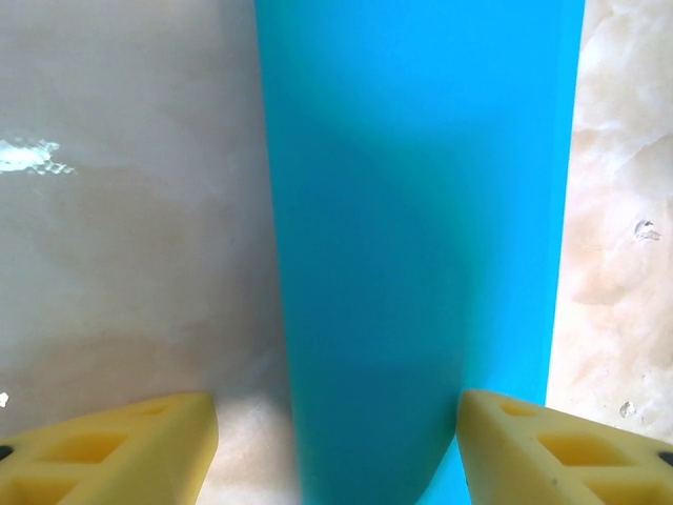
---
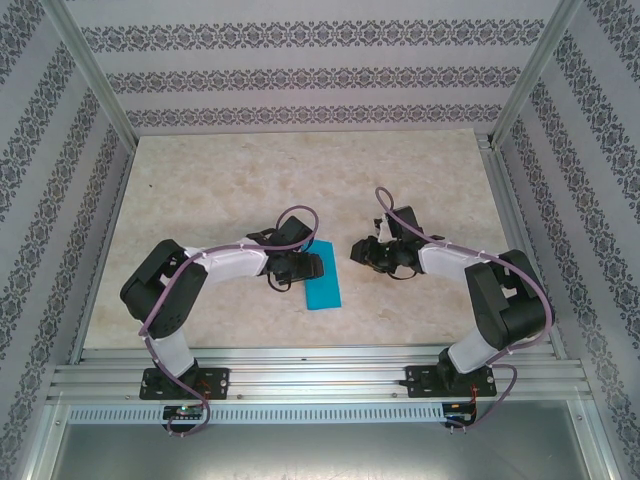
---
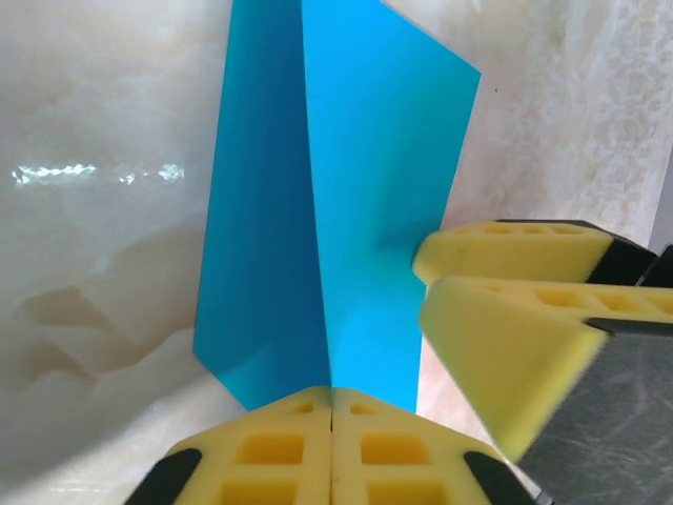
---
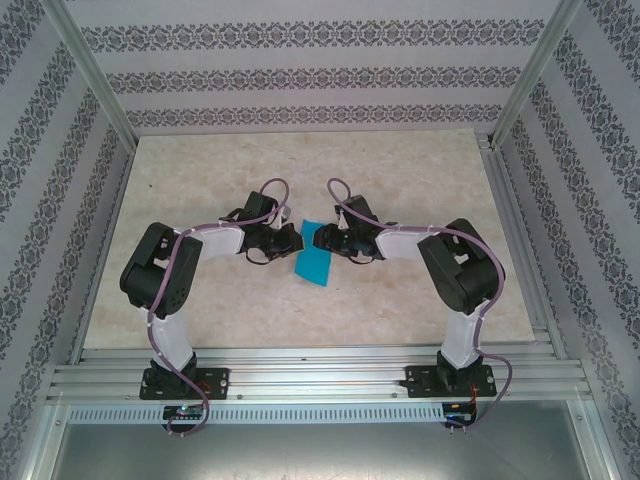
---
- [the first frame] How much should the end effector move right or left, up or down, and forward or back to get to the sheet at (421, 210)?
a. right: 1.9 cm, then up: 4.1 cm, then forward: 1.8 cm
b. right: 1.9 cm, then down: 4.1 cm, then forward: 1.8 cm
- a. right: 1.9 cm, then up: 4.1 cm, then forward: 1.8 cm
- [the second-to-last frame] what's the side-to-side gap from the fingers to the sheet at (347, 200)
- right: 0.4 cm
